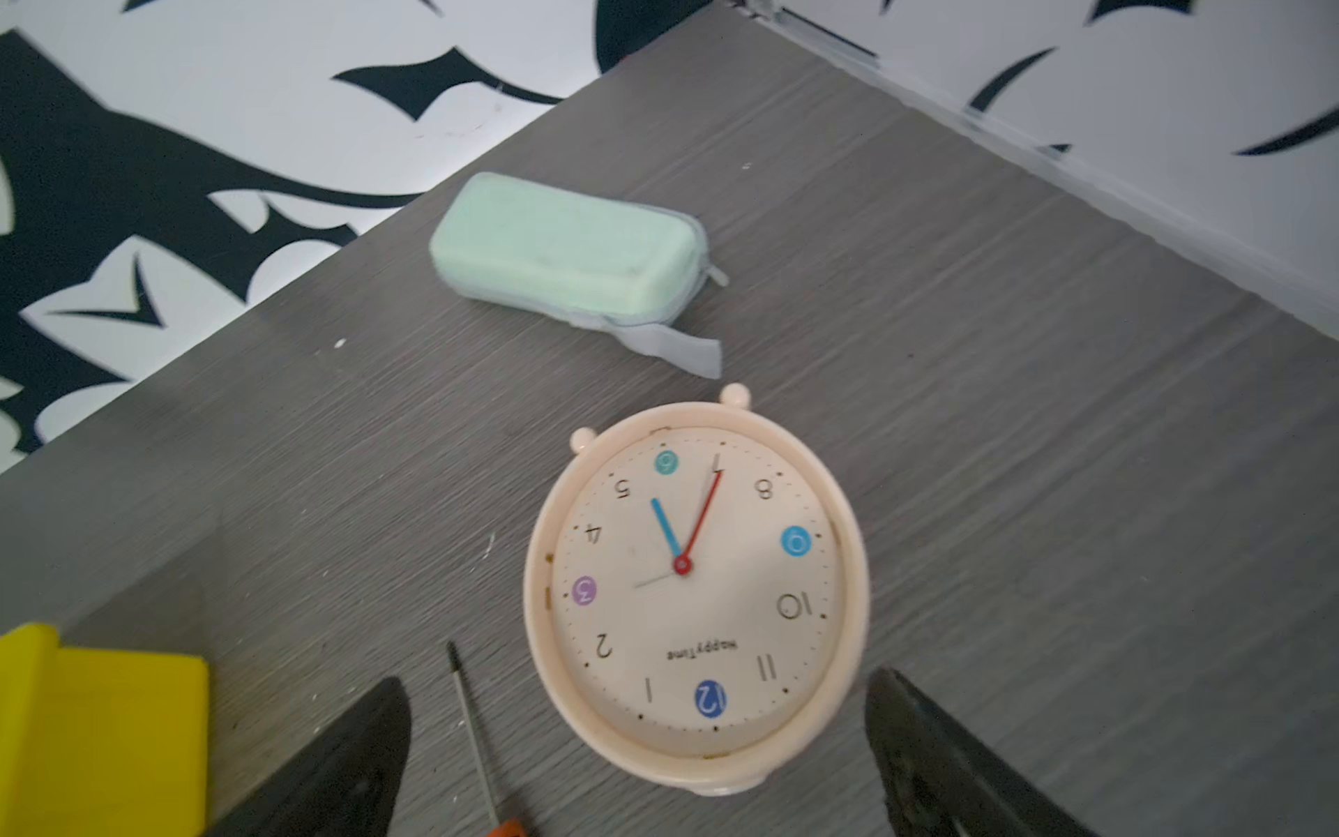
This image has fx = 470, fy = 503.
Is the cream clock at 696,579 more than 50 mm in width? Yes.
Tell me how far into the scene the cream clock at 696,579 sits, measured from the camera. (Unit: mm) 176
